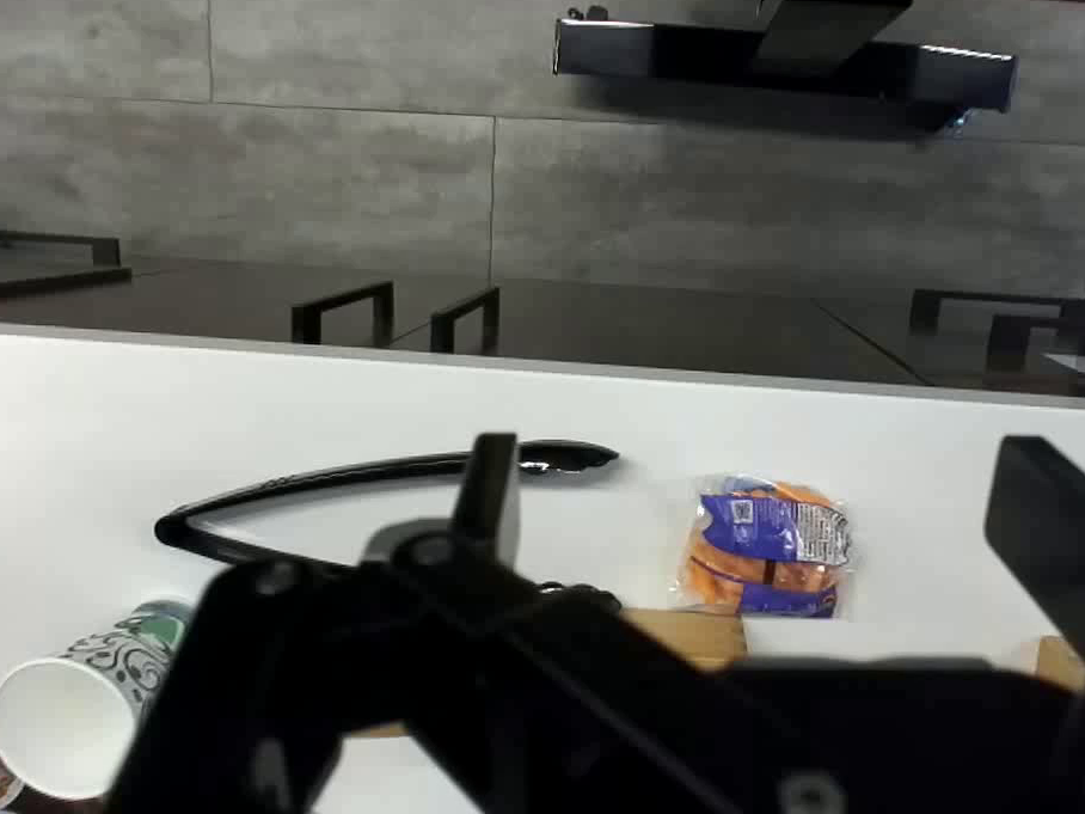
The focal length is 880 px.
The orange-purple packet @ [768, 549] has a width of 3.8 inches.
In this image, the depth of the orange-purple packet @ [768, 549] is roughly 21.4 inches.
